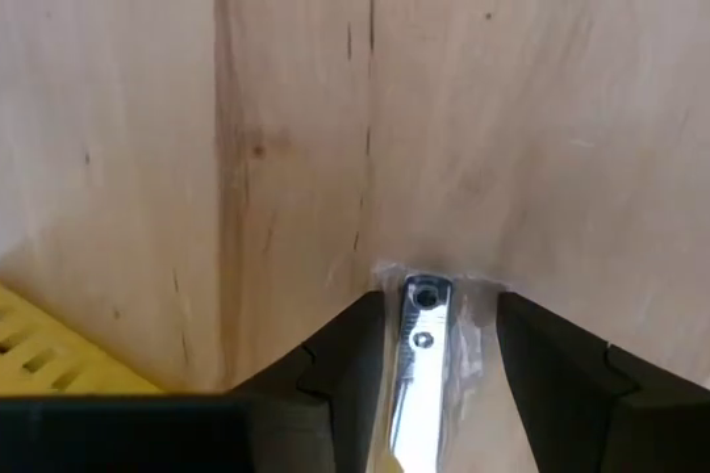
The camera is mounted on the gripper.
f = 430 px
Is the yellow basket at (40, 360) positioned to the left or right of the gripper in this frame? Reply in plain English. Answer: Left!
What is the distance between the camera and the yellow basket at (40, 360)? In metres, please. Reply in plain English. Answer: Around 0.099 metres.
